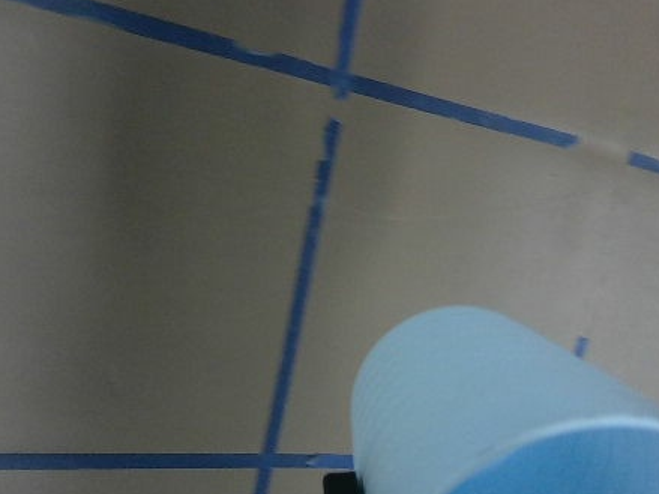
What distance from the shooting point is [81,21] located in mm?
328

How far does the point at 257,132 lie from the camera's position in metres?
0.387

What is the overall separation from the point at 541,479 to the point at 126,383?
0.846ft

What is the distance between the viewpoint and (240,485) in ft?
1.438

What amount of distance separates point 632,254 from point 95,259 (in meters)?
0.393

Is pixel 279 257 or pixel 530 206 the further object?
pixel 530 206

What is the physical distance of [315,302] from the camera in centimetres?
43.0

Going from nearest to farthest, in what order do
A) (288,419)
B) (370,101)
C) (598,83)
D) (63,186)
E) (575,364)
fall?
(575,364) < (63,186) < (370,101) < (288,419) < (598,83)

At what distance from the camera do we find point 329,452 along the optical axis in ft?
1.525

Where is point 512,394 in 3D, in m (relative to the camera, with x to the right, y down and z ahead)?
(0.040, 0.032, 0.152)

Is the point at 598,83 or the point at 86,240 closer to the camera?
the point at 86,240

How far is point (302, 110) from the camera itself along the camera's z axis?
397mm

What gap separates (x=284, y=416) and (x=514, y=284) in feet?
0.611

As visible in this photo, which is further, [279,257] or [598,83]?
[598,83]

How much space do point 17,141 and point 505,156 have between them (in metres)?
0.294

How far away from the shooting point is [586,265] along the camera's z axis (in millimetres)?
520

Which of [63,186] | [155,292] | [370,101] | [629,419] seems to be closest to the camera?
[629,419]

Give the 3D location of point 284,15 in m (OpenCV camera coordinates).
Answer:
(-0.024, -0.123, 0.377)

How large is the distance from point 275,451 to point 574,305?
24.9 cm

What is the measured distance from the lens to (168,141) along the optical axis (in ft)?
1.193

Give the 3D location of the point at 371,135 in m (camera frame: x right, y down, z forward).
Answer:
(0.025, -0.066, 0.419)

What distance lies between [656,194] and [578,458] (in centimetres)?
39.6

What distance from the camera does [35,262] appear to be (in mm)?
347
